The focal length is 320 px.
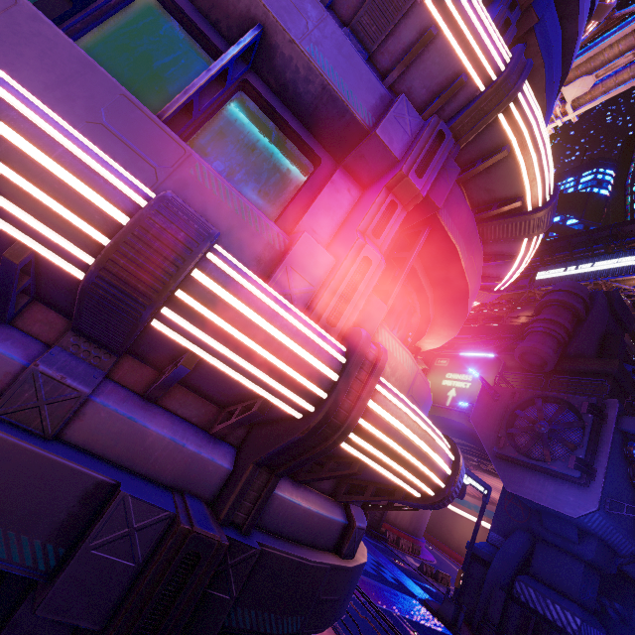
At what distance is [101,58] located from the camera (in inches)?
117

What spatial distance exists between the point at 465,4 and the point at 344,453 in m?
5.22

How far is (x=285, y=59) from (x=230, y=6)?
26.2 inches

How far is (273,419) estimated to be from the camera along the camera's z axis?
9.34ft

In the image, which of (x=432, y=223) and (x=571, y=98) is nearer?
(x=432, y=223)

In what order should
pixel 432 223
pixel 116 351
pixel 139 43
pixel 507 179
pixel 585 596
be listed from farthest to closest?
pixel 585 596
pixel 507 179
pixel 432 223
pixel 139 43
pixel 116 351

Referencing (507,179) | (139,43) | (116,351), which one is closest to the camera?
(116,351)

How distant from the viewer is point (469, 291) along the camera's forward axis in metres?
4.99

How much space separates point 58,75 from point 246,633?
450 cm

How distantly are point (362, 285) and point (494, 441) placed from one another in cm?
2083

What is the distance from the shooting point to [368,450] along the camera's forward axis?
9.14 ft

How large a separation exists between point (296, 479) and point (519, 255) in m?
5.64

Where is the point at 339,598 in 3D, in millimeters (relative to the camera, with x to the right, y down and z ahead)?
(249, 3142, 3547)

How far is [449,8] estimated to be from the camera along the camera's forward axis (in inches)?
147

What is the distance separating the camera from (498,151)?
4.60 m

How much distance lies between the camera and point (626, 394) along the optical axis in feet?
72.5

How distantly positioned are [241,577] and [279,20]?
4.98m

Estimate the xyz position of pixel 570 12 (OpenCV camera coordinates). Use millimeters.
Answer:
(5757, -6956, 7238)

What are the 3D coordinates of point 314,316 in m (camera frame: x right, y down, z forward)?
(-0.03, -0.01, 2.75)

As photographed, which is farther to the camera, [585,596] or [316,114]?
[585,596]

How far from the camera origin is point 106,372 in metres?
2.55

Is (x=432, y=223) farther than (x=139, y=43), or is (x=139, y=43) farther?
(x=432, y=223)

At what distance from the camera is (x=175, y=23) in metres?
3.32
